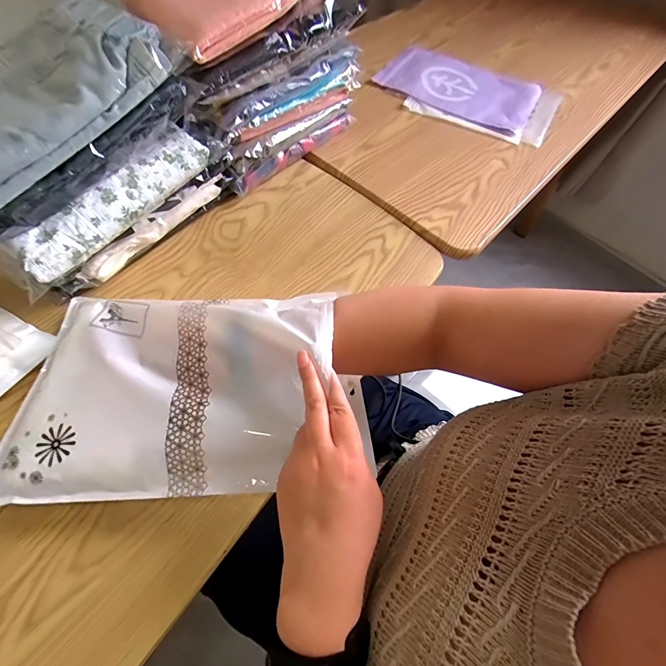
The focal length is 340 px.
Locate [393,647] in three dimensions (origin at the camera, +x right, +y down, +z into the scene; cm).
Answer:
(3.5, 18.4, 19.7)

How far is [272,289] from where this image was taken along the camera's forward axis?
453mm

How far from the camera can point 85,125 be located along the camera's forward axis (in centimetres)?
32.9

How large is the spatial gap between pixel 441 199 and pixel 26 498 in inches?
25.09

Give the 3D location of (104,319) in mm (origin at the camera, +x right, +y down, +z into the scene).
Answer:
(-249, -15, 367)

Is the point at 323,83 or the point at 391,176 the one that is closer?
the point at 323,83

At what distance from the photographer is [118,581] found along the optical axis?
306 millimetres

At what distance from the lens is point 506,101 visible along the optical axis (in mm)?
728

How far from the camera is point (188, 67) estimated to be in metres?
0.378

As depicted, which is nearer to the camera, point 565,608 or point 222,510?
point 565,608

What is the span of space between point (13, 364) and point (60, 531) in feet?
0.586

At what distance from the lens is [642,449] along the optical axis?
0.539 ft

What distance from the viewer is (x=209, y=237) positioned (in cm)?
49.4

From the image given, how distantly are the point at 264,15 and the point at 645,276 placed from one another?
1.883m

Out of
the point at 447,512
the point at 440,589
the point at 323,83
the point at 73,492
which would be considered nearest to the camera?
the point at 440,589

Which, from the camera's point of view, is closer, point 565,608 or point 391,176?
point 565,608

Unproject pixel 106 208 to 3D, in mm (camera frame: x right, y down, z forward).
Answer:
(-245, -135, 365)

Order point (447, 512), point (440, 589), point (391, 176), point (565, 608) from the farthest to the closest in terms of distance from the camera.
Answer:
1. point (391, 176)
2. point (447, 512)
3. point (440, 589)
4. point (565, 608)

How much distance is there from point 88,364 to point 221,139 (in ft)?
1.041

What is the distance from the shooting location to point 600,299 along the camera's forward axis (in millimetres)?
236

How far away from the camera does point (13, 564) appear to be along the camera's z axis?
307mm

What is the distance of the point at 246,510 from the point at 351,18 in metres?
0.648

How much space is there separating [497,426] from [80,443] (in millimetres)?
349
